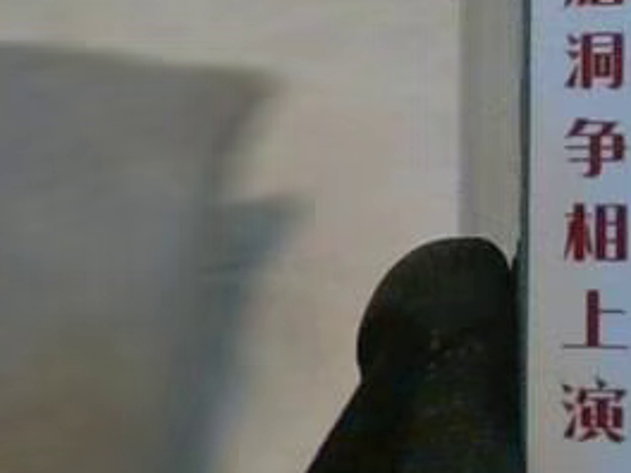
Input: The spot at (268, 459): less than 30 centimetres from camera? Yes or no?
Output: no
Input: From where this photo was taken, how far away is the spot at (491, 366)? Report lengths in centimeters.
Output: Maybe 6.9 centimetres.
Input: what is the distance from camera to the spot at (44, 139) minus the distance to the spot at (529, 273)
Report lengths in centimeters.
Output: The spot at (44, 139) sits 29.1 centimetres further back.
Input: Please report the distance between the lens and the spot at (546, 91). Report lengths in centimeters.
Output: 6.6 centimetres or so.
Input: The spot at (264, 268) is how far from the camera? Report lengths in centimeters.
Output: It's about 48.1 centimetres away.
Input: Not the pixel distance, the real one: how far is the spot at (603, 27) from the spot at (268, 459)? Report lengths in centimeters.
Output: Best guess: 33.6 centimetres.
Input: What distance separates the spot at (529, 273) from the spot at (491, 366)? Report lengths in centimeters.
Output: About 0.9 centimetres, straight-line.
